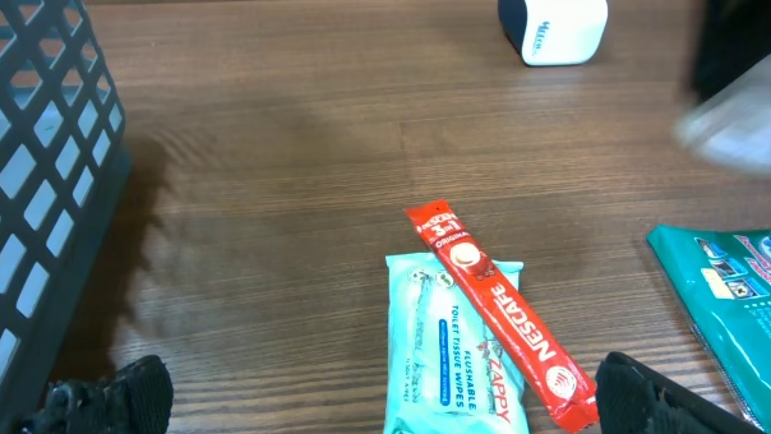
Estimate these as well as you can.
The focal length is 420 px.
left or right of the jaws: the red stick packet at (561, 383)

right

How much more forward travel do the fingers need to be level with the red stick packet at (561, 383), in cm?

7.6

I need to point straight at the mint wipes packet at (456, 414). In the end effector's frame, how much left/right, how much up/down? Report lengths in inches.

right: 1.3 / down: 3.4

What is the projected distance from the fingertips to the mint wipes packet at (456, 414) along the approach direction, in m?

0.062

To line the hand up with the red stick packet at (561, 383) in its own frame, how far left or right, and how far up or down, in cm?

right: 8.5 / down: 8.2

